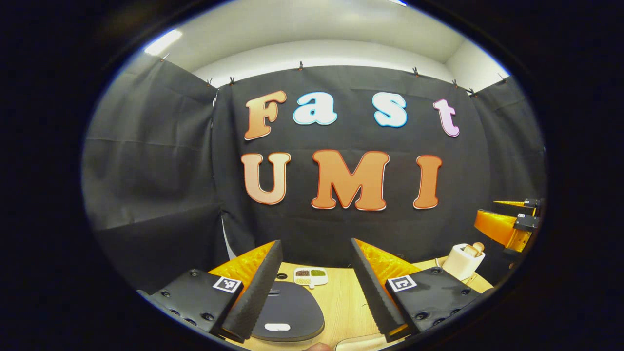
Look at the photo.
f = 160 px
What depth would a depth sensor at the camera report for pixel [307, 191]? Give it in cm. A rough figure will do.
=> approx. 74 cm
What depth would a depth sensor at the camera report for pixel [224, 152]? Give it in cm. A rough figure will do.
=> approx. 89 cm
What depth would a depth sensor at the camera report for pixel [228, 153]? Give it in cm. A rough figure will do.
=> approx. 89 cm
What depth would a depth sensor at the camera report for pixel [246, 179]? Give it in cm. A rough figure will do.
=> approx. 84 cm
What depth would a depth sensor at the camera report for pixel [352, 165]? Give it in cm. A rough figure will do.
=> approx. 67 cm
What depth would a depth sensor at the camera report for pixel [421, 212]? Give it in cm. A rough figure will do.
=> approx. 54 cm
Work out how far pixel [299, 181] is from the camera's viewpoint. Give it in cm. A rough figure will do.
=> approx. 75 cm
